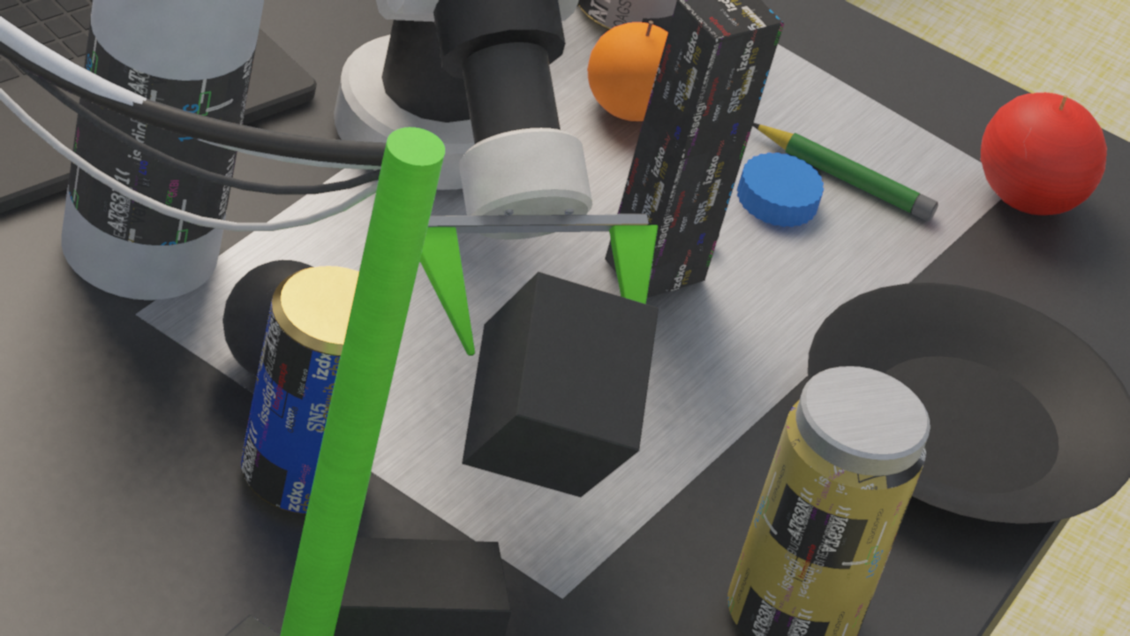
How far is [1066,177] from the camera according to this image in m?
1.997

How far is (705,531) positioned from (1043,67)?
73.81 inches

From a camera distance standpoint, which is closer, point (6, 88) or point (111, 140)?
point (111, 140)

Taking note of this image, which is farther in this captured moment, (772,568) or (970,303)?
(970,303)

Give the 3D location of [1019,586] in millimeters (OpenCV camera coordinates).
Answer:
(249, 147, 1814)

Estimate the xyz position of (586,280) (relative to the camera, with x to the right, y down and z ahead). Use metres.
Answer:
(0.012, -0.022, 1.909)

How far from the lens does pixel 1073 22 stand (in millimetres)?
3634

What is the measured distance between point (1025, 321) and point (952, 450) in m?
0.114

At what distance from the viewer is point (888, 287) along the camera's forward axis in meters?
1.923

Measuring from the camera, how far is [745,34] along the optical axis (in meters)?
1.792

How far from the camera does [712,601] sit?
1738 millimetres

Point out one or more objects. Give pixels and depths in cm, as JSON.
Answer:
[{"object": "jar", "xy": [830, 506], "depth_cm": 163.9}, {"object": "plate", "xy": [991, 398], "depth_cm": 189.9}]

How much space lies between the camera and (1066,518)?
5.928 ft

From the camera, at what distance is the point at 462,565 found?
65.41 inches

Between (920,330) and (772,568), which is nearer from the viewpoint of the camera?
(772,568)

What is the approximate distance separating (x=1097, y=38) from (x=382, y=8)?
1867mm

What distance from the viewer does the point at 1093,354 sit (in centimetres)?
191.6

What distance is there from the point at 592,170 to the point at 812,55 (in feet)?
0.693
